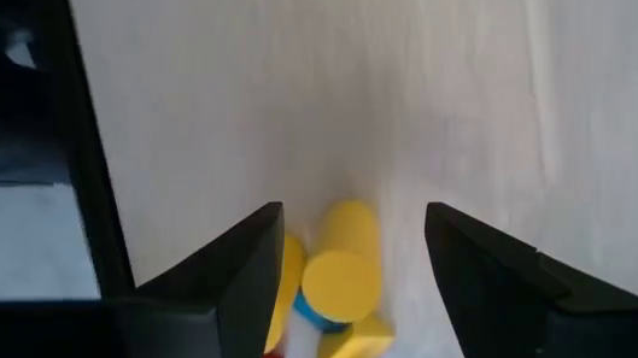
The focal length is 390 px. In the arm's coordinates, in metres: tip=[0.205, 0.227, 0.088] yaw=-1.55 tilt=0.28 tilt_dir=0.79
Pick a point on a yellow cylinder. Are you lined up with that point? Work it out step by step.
Yellow cylinder: pixel (341, 270)
Going straight down, the gripper lands at: (378, 164)
Gap right in the image ≈ -0.010 m
Gap up in the image ≈ -0.032 m
Image right, in the arm's axes = (cos(yaw), sin(yaw)) = (cos(-1.55), sin(-1.55)) = (0.021, -1.000)
Image up, in the arm's axes = (-sin(yaw), cos(yaw)) = (1.000, 0.021)
Move = gap right × image right + gap up × image up = -0.010 × (0.021, -1.000) + (-0.032) × (1.000, 0.021) = (-0.032, 0.009) m
Target = tip + move = (0.205, 0.227) + (-0.032, 0.009) = (0.173, 0.236) m
Length of the move = √((-0.032)² + 0.009²) = 0.033 m
Lined up (within 0.02 m)? 0.033 ≥ 0.02, so no
